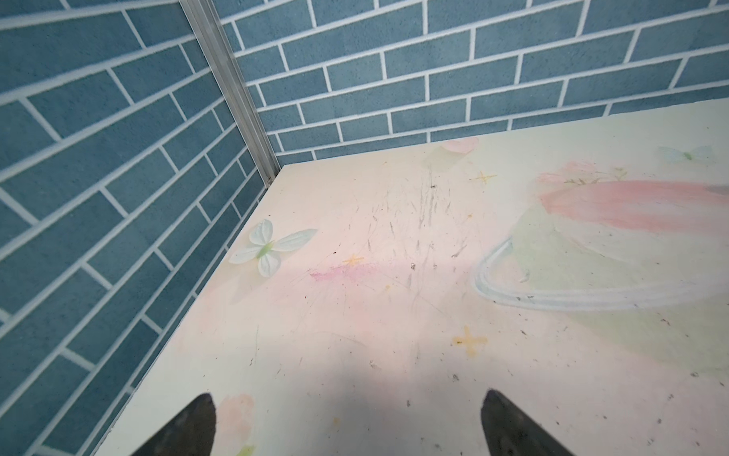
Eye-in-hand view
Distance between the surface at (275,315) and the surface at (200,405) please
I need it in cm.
18.8 cm
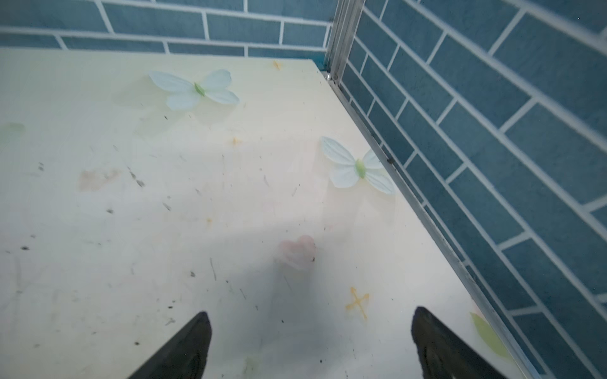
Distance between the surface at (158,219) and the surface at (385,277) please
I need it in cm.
21.4 cm
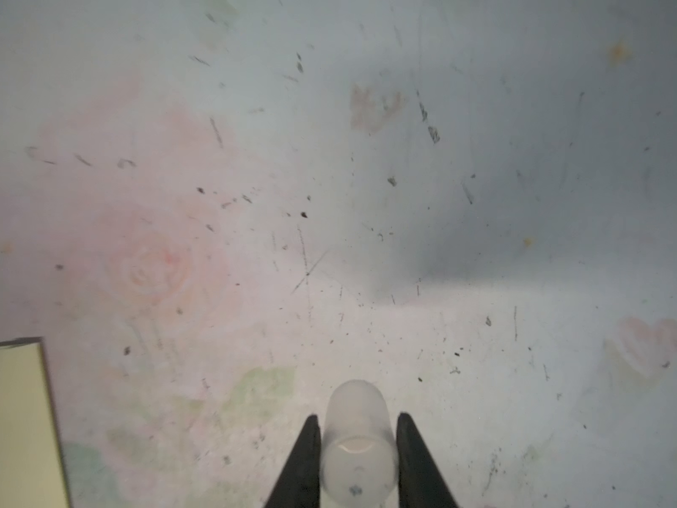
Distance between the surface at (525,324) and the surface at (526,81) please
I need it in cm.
12.3 cm
